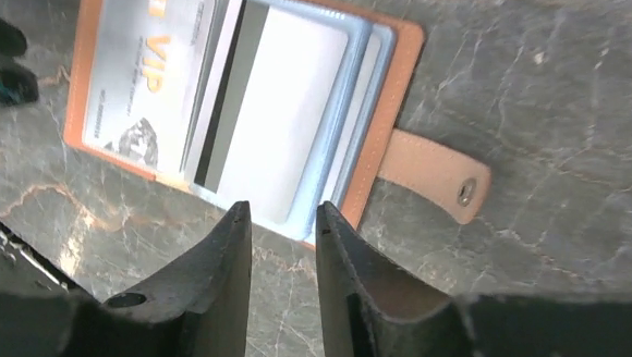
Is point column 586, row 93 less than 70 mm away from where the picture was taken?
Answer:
no
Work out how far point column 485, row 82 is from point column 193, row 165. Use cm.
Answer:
The distance is about 12.9 cm.
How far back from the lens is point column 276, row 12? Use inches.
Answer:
Its depth is about 7.3 in.
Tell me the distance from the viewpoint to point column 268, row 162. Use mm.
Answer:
The camera is 201 mm from point column 268, row 162.
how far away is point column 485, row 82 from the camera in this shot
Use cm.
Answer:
About 18.0 cm.
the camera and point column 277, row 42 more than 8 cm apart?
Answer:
yes
